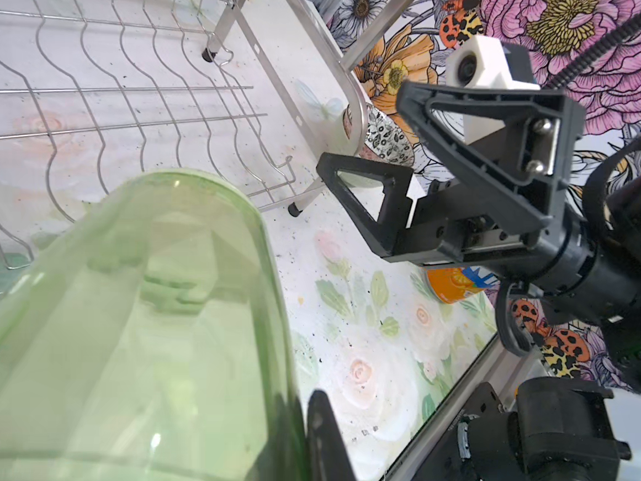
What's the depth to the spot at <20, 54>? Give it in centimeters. Approximately 30.7 centimeters
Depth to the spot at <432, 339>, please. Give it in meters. Approximately 0.517 meters
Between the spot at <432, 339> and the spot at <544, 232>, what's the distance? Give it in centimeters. Approximately 36.0 centimeters
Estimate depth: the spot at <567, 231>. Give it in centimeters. Approximately 22.1 centimeters
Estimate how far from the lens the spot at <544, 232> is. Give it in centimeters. Approximately 18.2 centimeters
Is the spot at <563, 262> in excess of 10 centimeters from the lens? Yes
